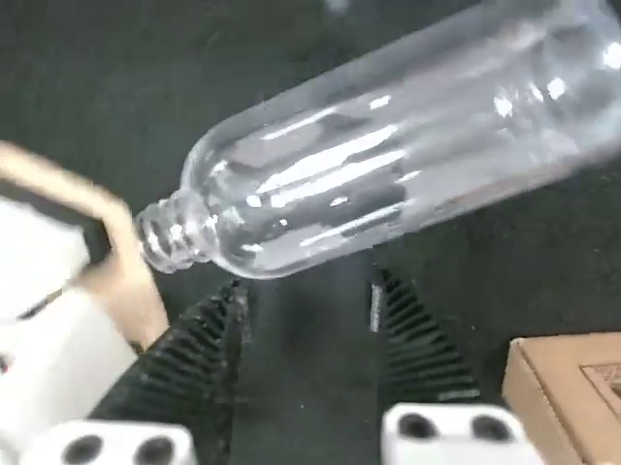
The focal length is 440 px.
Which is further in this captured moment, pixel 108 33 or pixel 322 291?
pixel 322 291

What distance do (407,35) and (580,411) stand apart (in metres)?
0.123

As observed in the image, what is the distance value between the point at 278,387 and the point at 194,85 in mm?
119

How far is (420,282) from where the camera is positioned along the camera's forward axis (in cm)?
15.0

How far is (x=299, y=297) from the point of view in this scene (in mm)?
156

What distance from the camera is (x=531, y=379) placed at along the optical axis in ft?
0.484

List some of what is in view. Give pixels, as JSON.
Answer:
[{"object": "clear plastic uncapped bottle", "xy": [388, 164]}]

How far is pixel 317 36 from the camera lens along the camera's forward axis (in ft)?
0.377

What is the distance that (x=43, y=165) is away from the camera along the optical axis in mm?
131

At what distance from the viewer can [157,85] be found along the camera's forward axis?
0.396ft

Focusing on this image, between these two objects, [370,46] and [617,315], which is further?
[617,315]

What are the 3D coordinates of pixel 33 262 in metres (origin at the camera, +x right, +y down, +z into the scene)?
(-0.081, 0.010, 0.132)

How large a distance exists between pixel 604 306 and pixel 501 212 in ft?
0.189

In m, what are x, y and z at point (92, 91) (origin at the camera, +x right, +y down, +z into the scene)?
(-0.059, -0.038, 0.121)

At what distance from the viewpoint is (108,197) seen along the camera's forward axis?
0.136 meters

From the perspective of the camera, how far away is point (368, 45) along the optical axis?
0.116m

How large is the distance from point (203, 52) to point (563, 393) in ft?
0.491
